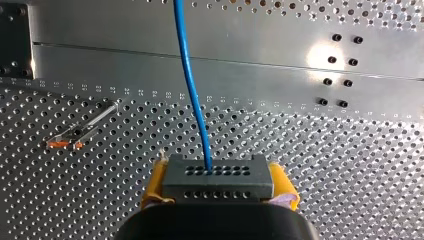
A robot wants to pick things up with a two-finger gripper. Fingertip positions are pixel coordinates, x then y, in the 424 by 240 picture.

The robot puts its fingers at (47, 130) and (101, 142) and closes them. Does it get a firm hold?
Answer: Yes

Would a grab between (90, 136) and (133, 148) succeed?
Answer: No

